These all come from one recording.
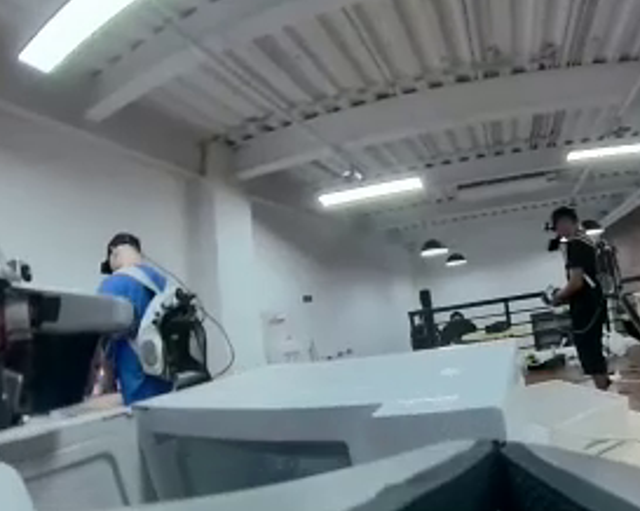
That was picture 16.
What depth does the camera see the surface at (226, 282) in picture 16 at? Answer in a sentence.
The depth of the surface at (226, 282) in picture 16 is 3.50 metres.
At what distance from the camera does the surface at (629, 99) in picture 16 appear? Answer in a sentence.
Seen from the camera, the surface at (629, 99) in picture 16 lies at a depth of 1.93 metres.
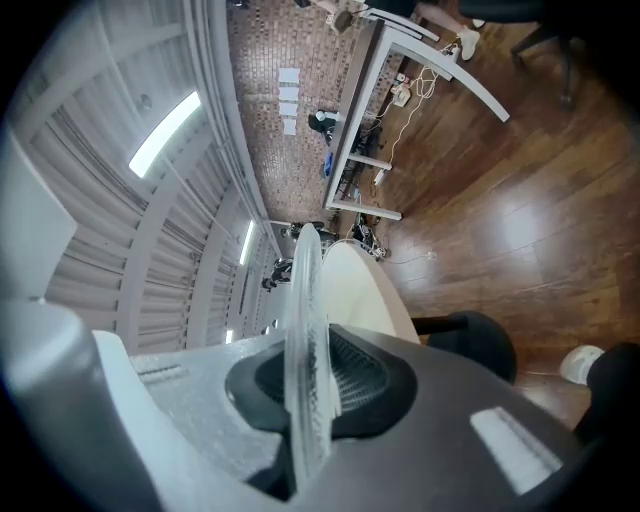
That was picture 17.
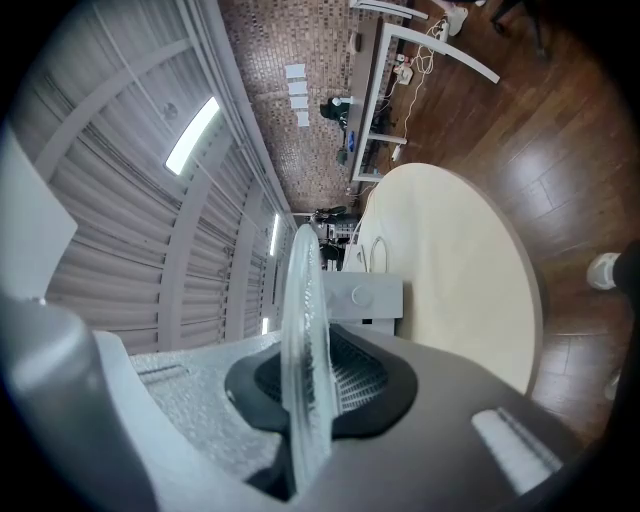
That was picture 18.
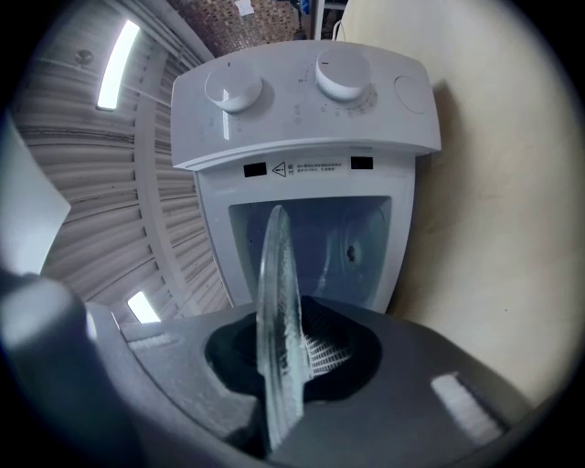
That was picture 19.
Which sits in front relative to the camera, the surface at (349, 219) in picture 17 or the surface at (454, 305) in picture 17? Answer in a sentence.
Between the surface at (454, 305) in picture 17 and the surface at (349, 219) in picture 17, the nearer to the camera turns out to be the surface at (454, 305) in picture 17.
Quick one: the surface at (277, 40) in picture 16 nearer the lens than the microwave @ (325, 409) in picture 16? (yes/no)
No.
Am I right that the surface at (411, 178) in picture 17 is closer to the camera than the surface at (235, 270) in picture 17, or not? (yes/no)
Yes.
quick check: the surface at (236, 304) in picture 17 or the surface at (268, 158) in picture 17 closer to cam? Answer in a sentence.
Out of the surface at (236, 304) in picture 17 and the surface at (268, 158) in picture 17, closest to the camera is the surface at (268, 158) in picture 17.
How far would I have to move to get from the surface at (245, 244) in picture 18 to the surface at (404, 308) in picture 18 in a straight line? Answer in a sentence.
The 3D distance between the surface at (245, 244) in picture 18 and the surface at (404, 308) in picture 18 comes to 3.18 metres.
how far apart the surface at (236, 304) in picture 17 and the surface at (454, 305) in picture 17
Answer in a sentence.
The distance separating the surface at (236, 304) in picture 17 and the surface at (454, 305) in picture 17 is roughly 4.69 metres.
